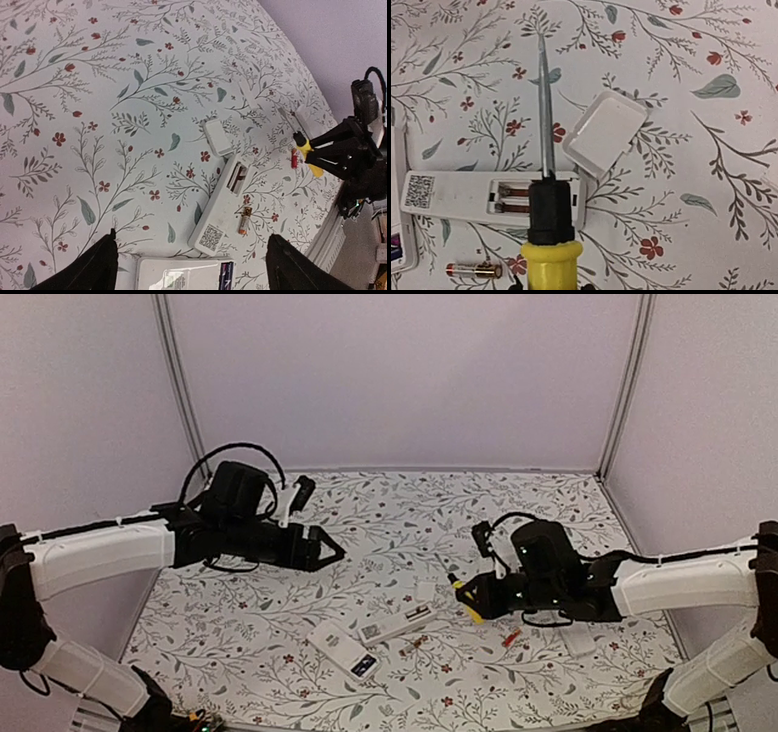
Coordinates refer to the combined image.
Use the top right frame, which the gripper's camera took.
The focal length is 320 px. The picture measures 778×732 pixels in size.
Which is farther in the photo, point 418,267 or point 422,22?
point 422,22

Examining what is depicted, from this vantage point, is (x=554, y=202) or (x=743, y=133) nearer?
(x=554, y=202)

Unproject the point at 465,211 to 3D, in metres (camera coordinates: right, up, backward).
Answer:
(-0.080, -0.046, -0.201)

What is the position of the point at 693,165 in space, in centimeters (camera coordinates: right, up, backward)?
(6.9, -1.3, -19.1)

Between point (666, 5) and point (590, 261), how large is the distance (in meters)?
0.203

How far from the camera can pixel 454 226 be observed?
0.735 feet

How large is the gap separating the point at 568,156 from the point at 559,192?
122 mm

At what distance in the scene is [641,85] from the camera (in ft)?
0.723

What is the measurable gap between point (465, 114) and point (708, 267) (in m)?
0.222

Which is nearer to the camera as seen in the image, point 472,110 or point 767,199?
point 767,199

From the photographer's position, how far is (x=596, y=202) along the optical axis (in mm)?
201

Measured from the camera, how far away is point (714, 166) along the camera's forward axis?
187mm

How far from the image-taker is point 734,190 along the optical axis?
0.583ft

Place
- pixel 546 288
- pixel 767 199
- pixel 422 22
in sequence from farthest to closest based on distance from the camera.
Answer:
pixel 422 22 > pixel 767 199 > pixel 546 288

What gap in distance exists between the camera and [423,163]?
25.6 centimetres

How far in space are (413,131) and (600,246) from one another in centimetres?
20.8

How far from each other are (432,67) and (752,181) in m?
0.307

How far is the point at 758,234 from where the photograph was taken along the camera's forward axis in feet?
0.539

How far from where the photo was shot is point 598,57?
0.786ft

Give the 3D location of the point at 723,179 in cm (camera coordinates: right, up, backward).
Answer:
(8.6, -2.1, -18.2)

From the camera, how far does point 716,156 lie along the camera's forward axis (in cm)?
18.8

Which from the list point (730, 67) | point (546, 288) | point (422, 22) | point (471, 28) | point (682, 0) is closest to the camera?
point (546, 288)

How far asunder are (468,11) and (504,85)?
13.0 cm
